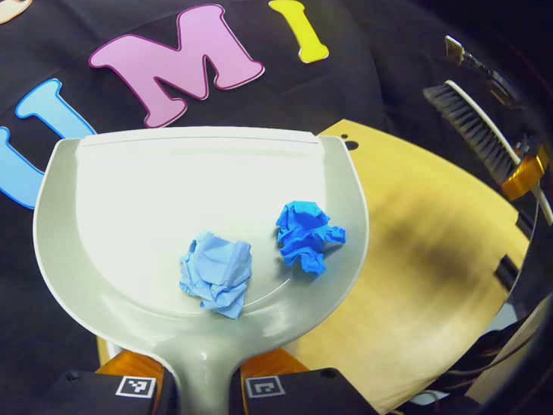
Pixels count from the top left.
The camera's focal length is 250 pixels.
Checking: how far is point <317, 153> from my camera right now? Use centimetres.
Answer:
16.2 centimetres
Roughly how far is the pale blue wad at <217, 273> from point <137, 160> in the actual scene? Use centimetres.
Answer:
8.9 centimetres
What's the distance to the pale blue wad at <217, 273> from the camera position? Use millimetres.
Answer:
118 millimetres
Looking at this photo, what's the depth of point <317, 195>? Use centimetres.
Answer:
15.8 centimetres
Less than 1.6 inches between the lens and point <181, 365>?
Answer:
no
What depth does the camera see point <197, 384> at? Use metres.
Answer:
0.073 metres
